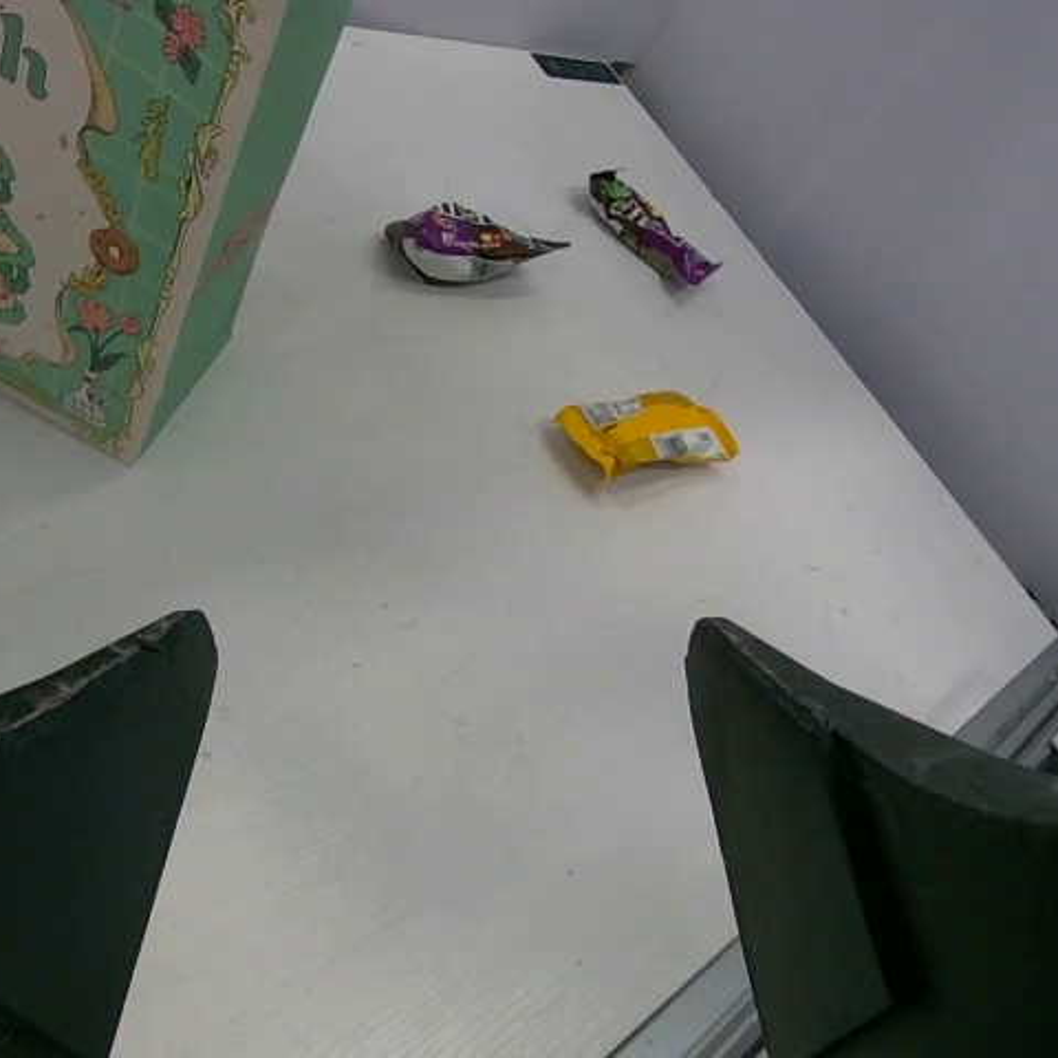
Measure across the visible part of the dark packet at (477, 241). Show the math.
Real size: about 4.7 cm
Edges: (464, 208), (491, 276)
Size in pixels = sqrt((491 - 464)^2 + (276 - 208)^2) = 73 px
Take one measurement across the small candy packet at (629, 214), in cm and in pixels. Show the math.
Real size: about 12.6 cm
Edges: (588, 178), (703, 281)
Size in pixels = sqrt((703 - 588)^2 + (281 - 178)^2) = 154 px
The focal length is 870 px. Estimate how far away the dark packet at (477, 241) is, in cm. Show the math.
Depth = focal length * real size / size in pixels = 870 * 4.7 / 73 = 56.0 cm
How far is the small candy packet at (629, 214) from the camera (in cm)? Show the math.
Depth = focal length * real size / size in pixels = 870 * 12.6 / 154 = 71.2 cm
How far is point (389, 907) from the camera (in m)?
0.359
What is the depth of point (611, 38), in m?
0.873
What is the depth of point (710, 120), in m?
0.881
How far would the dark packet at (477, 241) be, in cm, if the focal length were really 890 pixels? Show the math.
Depth = focal length * real size / size in pixels = 890 * 4.7 / 73 = 57.3 cm
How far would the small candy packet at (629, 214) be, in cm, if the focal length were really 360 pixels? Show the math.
Depth = focal length * real size / size in pixels = 360 * 12.6 / 154 = 29.5 cm
